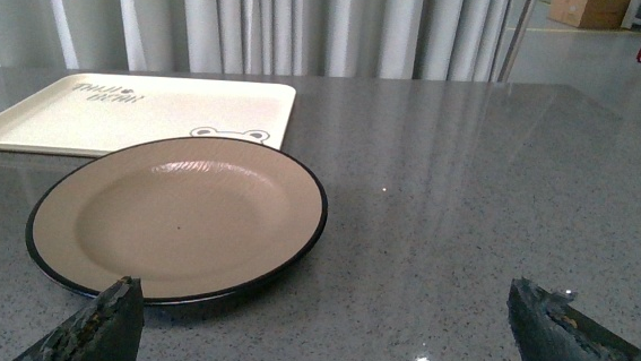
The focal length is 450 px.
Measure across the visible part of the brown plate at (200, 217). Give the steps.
Physical size ≈ 21.5 cm
Edges: (28, 221), (325, 221)
Size in pixels = 325 - 28 = 297 px
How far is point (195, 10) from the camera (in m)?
0.75
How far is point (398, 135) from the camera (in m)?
0.59
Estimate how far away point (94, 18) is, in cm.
77.7
